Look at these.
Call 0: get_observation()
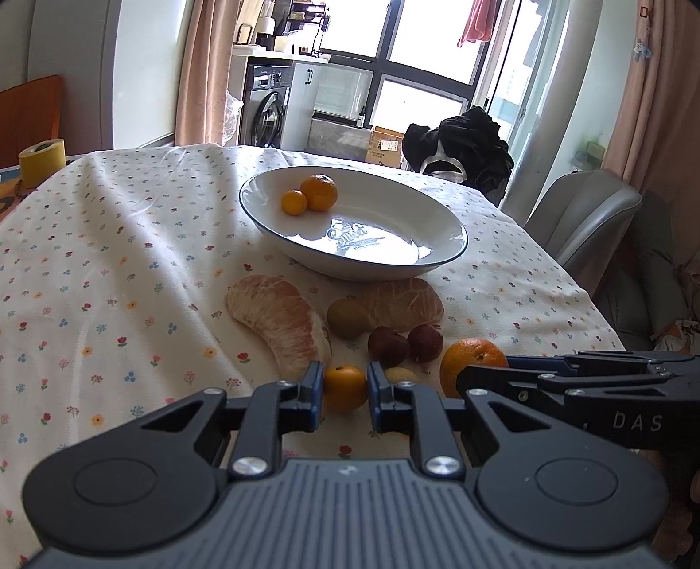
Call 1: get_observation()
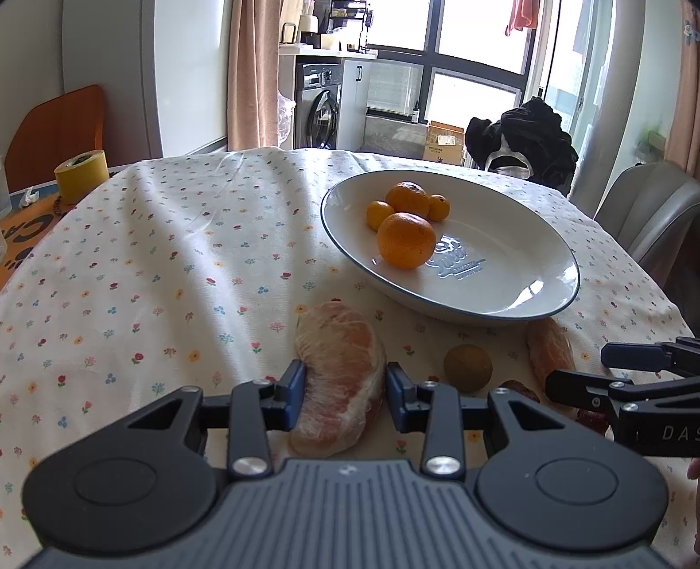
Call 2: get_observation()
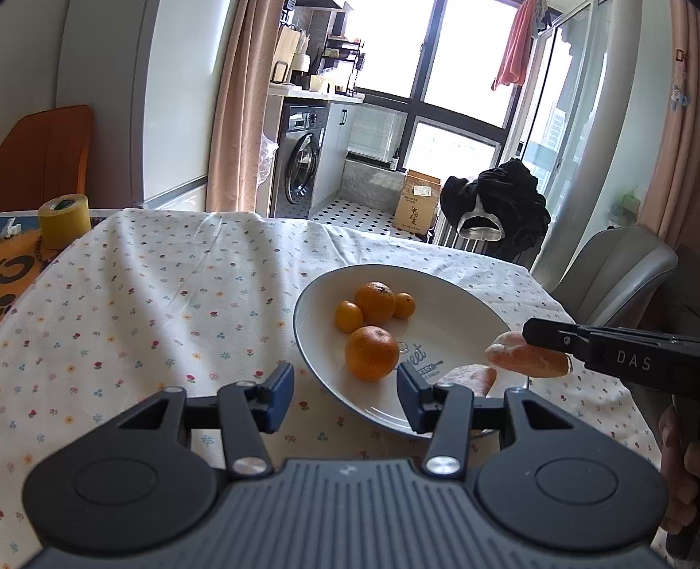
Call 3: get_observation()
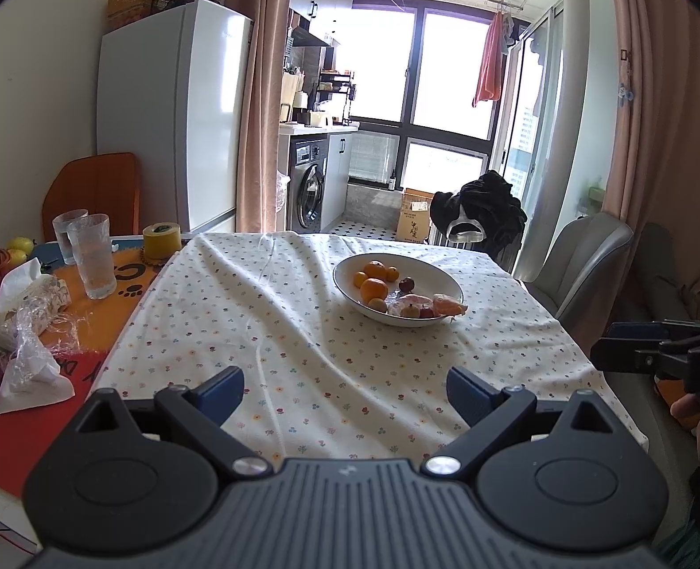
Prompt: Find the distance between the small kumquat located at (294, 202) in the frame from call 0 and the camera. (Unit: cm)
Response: roughly 30.7 centimetres

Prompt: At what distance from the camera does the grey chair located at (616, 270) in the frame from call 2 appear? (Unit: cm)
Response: roughly 87.0 centimetres

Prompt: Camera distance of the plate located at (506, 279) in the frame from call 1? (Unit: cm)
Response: roughly 23.8 centimetres

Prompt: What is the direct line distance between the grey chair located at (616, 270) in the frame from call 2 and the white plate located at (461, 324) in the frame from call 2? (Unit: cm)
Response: roughly 98.9 centimetres

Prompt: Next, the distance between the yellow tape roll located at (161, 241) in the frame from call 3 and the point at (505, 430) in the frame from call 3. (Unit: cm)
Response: roughly 64.2 centimetres

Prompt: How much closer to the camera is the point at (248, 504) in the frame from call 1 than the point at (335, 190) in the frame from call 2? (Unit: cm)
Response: 266.3 centimetres

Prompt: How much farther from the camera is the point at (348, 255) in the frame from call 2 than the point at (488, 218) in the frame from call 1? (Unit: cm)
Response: 13.9 centimetres

